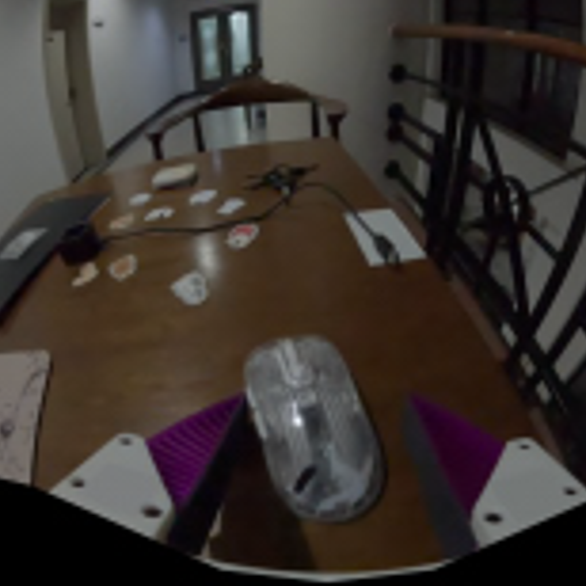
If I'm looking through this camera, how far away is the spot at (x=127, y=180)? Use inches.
Maybe 21.5 inches.
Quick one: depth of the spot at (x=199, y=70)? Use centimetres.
About 560.0 centimetres from the camera.
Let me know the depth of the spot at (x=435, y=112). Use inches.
Roughly 135.8 inches.
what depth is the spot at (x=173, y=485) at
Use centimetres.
Approximately 8.6 centimetres.
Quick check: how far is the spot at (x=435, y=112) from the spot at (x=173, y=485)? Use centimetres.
The distance is about 446.2 centimetres.
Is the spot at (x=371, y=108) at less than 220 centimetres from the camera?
yes
